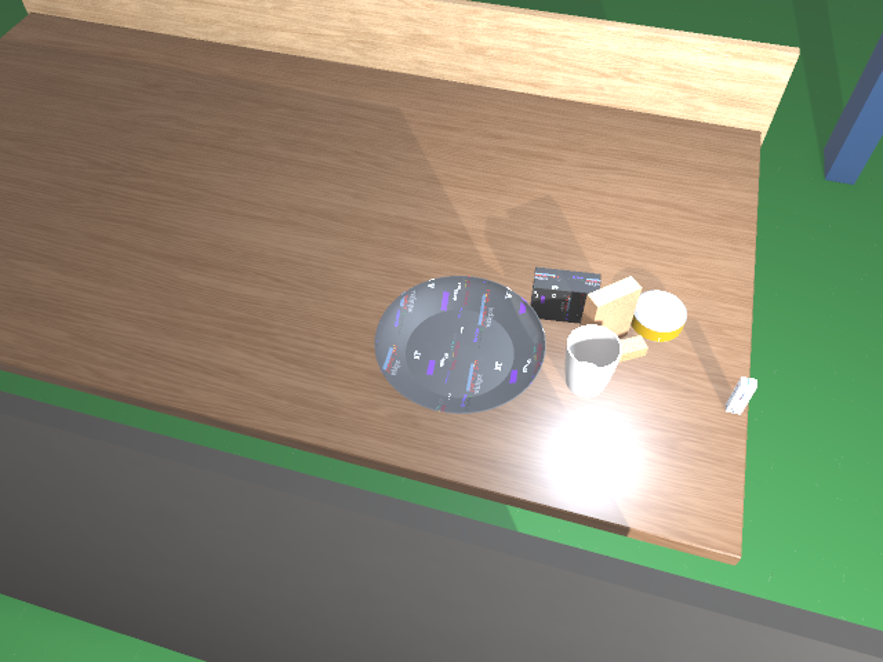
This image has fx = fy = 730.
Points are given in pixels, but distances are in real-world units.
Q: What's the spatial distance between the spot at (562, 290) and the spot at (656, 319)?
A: 6.2 inches
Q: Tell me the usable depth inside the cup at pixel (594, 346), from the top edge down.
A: 3.2 inches
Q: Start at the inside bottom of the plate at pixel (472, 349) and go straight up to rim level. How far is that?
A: 1.2 inches
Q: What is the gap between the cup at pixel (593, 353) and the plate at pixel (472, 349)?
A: 1.3 inches
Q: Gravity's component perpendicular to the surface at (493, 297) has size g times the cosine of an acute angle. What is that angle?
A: 34 degrees
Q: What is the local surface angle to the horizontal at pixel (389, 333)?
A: 35 degrees
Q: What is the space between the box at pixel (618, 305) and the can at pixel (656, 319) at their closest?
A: 0.6 inches
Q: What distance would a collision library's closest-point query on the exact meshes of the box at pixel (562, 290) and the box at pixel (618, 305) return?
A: 0.6 inches
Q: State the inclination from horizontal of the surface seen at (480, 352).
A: 0 degrees
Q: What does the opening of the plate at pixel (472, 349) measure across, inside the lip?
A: 10.2 inches
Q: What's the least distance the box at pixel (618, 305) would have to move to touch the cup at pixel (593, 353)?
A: 0.4 inches
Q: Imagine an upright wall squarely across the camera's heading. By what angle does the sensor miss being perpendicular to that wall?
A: 37 degrees
